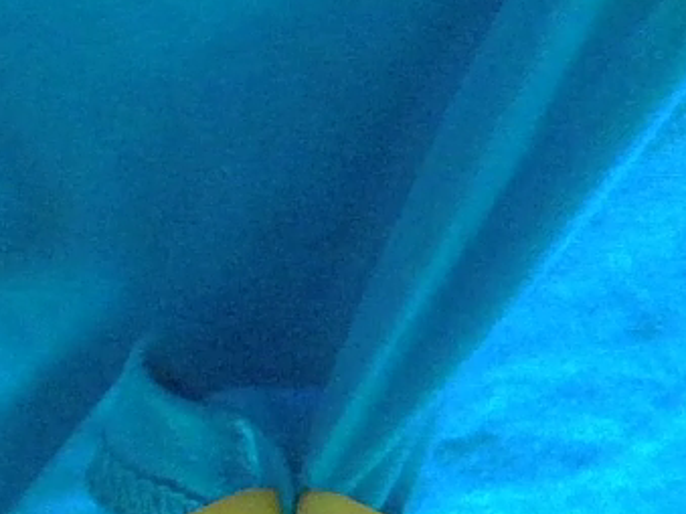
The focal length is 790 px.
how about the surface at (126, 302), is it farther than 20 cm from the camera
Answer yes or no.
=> no
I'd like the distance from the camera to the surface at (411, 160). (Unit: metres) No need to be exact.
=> approx. 0.14 m
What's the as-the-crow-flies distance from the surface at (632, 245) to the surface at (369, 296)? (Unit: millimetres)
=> approx. 52 mm
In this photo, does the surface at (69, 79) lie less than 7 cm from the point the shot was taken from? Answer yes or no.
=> no
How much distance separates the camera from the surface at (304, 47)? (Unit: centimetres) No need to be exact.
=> approx. 14 cm
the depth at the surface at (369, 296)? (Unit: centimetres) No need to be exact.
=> approx. 14 cm
